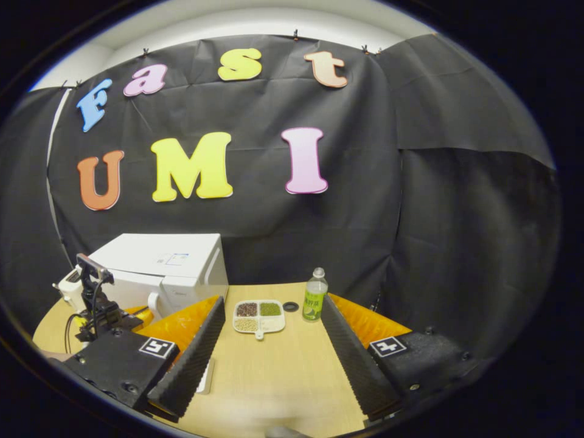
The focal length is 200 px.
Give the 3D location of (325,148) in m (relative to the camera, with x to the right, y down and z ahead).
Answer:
(0.145, -0.327, 0.744)

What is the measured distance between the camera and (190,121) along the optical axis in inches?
25.10

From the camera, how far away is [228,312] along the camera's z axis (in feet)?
1.80

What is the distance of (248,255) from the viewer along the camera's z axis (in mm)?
808

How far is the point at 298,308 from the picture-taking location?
1.914ft

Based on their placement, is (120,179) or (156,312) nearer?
(156,312)

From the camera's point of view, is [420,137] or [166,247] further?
[420,137]

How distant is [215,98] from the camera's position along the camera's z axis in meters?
0.63

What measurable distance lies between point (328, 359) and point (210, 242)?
522mm

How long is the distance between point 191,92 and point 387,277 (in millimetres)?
1386

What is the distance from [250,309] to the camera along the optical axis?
564mm

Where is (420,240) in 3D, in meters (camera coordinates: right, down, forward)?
(0.561, 0.099, 0.706)

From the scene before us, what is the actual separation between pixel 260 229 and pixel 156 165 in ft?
1.81

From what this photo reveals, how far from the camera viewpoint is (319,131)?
2.394ft

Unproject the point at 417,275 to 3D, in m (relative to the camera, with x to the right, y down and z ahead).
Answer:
(0.573, 0.277, 0.708)

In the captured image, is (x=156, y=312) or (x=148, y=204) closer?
(x=156, y=312)

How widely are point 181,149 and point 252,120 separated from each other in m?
0.32

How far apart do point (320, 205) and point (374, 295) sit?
69.3 cm

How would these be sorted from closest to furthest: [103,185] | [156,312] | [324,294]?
[156,312] → [324,294] → [103,185]

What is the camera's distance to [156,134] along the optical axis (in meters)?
0.60

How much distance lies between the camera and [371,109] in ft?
2.37

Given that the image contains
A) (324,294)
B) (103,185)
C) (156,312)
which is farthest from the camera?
(103,185)

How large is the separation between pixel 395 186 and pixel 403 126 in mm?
324
